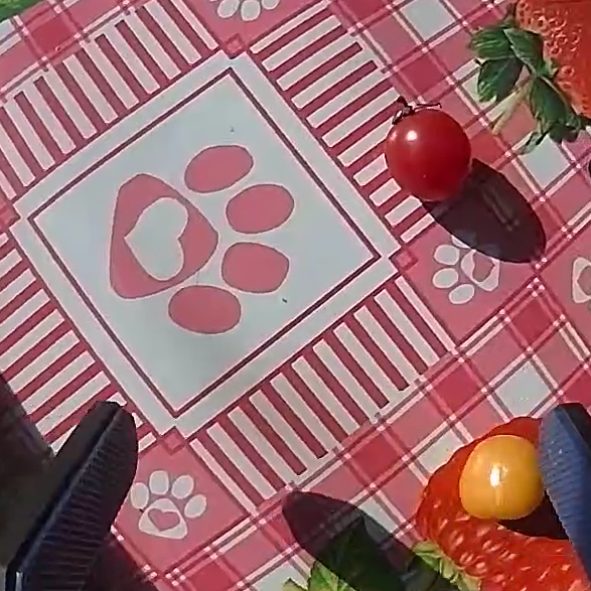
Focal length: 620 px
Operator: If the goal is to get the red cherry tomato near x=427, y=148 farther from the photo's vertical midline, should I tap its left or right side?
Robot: Left
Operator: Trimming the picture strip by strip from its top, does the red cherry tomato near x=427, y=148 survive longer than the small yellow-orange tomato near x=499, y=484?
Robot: No
